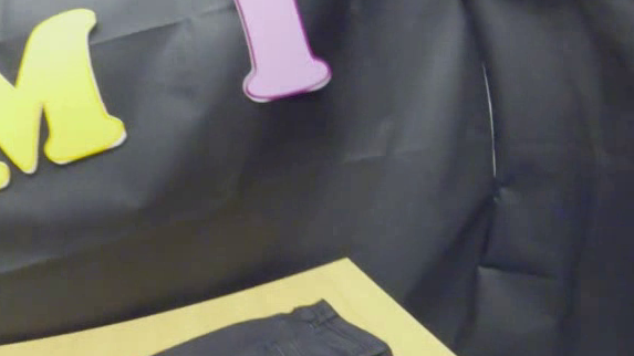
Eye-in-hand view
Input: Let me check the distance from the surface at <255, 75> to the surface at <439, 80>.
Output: 37.6 cm
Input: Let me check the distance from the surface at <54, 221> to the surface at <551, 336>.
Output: 119.9 cm
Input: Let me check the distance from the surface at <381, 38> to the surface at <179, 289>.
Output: 65.6 cm
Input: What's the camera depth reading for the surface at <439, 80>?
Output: 68.3 cm
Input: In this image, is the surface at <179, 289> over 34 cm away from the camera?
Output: Yes
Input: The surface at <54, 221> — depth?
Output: 47.8 cm
